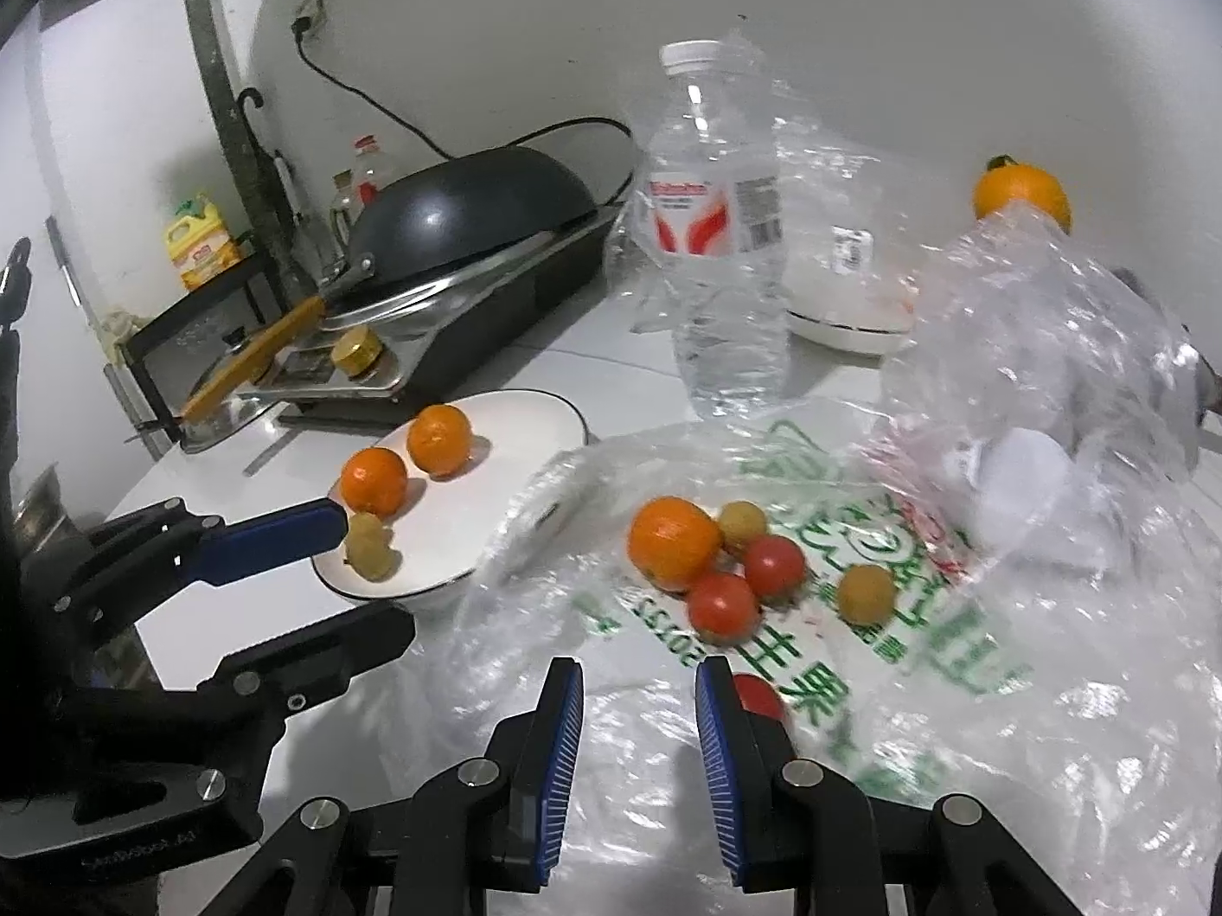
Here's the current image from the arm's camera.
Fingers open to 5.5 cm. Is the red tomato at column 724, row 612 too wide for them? no
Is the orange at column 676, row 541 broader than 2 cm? yes
